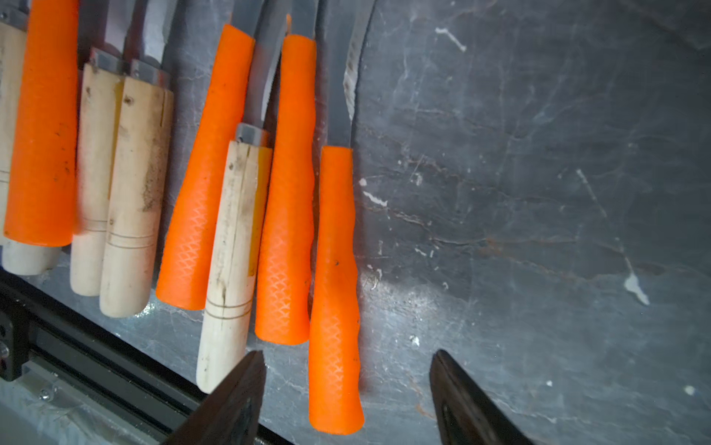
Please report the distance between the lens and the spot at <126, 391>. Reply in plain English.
200 mm or so.
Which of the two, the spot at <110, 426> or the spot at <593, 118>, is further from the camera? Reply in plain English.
It's the spot at <110, 426>.
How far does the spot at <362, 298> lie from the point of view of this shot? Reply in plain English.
Around 144 mm.
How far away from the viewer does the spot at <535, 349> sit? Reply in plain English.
Looks like 129 mm.
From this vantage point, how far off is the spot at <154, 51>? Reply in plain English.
Looks like 128 mm.
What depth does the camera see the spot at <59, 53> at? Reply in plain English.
124 mm, roughly.
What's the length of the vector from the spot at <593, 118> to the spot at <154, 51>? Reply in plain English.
approx 208 mm
